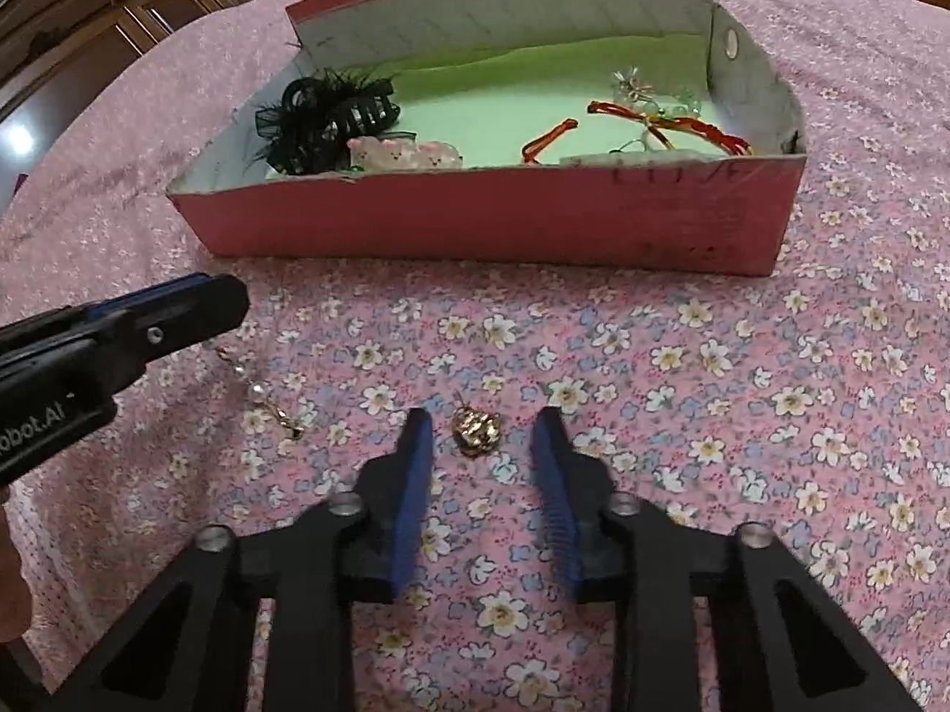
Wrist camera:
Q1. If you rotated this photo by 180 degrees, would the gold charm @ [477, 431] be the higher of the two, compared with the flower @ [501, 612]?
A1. no

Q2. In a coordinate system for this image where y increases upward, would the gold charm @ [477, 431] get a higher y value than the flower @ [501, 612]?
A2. yes

